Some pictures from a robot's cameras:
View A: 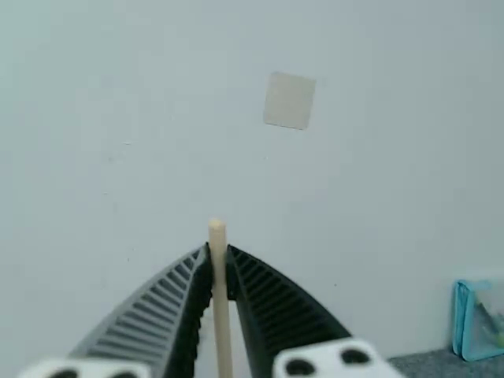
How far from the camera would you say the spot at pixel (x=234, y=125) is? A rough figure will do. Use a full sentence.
The distance between the camera and the spot at pixel (x=234, y=125) comes out to 0.37 m.
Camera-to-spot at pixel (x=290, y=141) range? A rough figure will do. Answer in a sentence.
The spot at pixel (x=290, y=141) is at a depth of 0.39 m.
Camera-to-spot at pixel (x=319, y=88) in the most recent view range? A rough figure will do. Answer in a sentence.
The spot at pixel (x=319, y=88) in the most recent view appears at a camera distance of 0.38 m.
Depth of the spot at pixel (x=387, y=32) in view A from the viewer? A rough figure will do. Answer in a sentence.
The distance between the lens and the spot at pixel (x=387, y=32) in view A is 0.39 m.
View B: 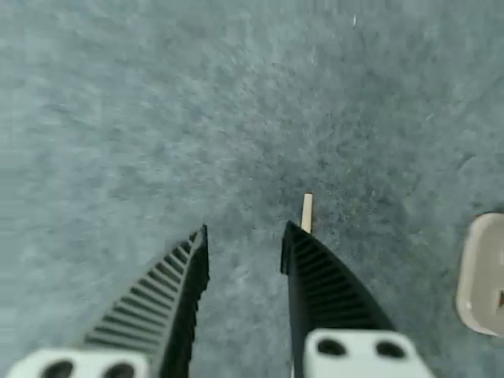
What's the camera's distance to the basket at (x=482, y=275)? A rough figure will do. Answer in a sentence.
In camera coordinates, the basket at (x=482, y=275) has a depth of 0.20 m.
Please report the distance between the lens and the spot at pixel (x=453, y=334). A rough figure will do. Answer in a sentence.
From the viewpoint of this photo, the spot at pixel (x=453, y=334) is 0.20 m away.
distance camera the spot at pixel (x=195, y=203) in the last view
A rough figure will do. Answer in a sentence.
The camera sees the spot at pixel (x=195, y=203) in the last view at a depth of 0.20 m.
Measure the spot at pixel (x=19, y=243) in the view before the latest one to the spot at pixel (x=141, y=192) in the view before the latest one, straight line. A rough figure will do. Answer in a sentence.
The real-world distance between the spot at pixel (x=19, y=243) in the view before the latest one and the spot at pixel (x=141, y=192) in the view before the latest one is approximately 0.12 m.
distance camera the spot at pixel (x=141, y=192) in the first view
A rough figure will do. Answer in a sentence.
The camera sees the spot at pixel (x=141, y=192) in the first view at a depth of 0.35 m.
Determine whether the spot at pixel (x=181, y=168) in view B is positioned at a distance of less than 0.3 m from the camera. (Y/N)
Y
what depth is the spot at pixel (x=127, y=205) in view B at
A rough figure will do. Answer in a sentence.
From where the picture was taken, the spot at pixel (x=127, y=205) in view B is about 0.20 m away.
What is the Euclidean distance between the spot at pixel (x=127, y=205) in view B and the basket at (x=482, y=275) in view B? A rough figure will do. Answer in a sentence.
From the spot at pixel (x=127, y=205) in view B to the basket at (x=482, y=275) in view B it is 0.20 m.
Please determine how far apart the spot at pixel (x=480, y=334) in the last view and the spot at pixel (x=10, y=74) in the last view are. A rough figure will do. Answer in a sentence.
The real-world distance between the spot at pixel (x=480, y=334) in the last view and the spot at pixel (x=10, y=74) in the last view is approximately 0.31 m.
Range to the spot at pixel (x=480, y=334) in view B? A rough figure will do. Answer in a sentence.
The camera sees the spot at pixel (x=480, y=334) in view B at a depth of 0.20 m.
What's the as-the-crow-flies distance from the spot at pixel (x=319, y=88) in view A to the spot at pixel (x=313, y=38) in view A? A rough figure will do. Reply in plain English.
Straight-line distance, the spot at pixel (x=319, y=88) in view A to the spot at pixel (x=313, y=38) in view A: 0.05 m.
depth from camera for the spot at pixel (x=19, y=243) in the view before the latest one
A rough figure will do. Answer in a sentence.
As far as I can tell, the spot at pixel (x=19, y=243) in the view before the latest one is 0.33 m from the camera.
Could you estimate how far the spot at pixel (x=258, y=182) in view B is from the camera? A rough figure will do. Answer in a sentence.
The depth of the spot at pixel (x=258, y=182) in view B is 0.20 m.
